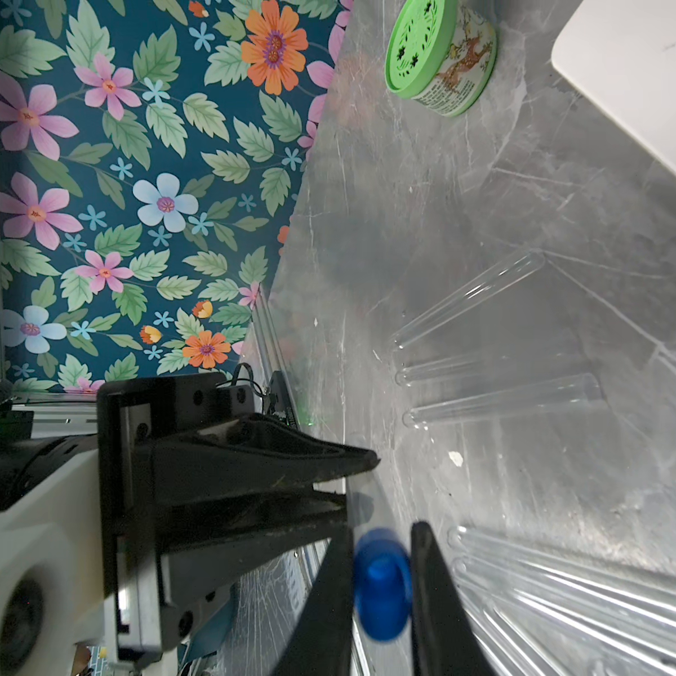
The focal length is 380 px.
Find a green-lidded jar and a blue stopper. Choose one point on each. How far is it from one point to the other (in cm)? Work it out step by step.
Green-lidded jar: at (442, 45), depth ≈ 24.0 cm
Blue stopper: at (382, 564), depth ≈ 8.8 cm
Offset in the image plane ≈ 22.2 cm
Depth offset = 24.0 − 8.8 = 15.2 cm
Straight-line distance = √(offset in the image plane² + depth offset²) = √(22.2² + 15.2²) = 26.9 cm
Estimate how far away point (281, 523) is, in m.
0.157
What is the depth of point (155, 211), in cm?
60.8
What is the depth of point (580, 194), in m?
0.201
